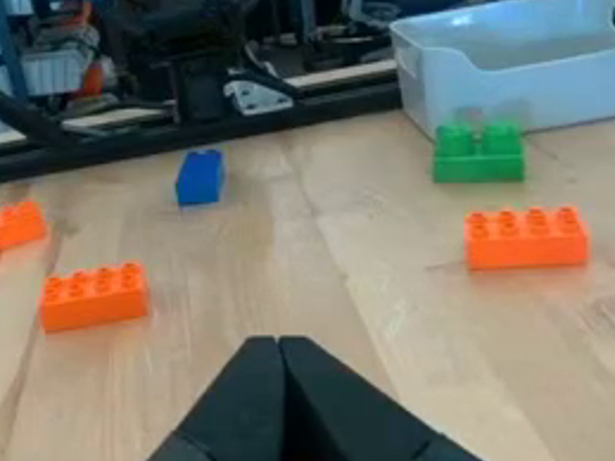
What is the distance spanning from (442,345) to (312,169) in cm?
27.0

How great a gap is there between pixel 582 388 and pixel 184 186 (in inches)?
13.18

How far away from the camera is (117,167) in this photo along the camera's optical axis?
2.302ft

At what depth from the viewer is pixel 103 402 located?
14.81 inches

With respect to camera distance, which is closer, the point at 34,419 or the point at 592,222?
the point at 34,419

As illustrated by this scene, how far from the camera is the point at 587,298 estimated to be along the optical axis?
420 millimetres

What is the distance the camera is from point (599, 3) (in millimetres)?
709

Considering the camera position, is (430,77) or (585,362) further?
(430,77)

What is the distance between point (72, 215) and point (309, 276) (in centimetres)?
23.6

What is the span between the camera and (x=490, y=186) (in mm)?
560

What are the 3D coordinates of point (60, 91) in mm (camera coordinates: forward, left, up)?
(2732, 913, 513)

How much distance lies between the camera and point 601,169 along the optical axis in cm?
56.2

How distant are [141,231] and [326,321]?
19.7cm

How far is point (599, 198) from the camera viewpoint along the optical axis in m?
0.523

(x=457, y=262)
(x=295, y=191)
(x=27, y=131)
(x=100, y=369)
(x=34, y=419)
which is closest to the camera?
(x=34, y=419)

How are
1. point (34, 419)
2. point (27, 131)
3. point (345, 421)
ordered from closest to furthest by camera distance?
point (345, 421) < point (34, 419) < point (27, 131)

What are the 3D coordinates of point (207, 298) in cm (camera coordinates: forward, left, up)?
(46.1, 6.2, -4.1)

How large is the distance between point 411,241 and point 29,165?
39.1 cm

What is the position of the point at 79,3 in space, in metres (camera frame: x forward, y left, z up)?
(0.574, 0.177, 0.176)

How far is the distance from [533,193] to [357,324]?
7.44 inches

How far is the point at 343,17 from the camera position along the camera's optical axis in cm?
378.0

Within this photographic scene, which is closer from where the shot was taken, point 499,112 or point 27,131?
point 499,112

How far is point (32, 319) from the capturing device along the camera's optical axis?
0.458 meters
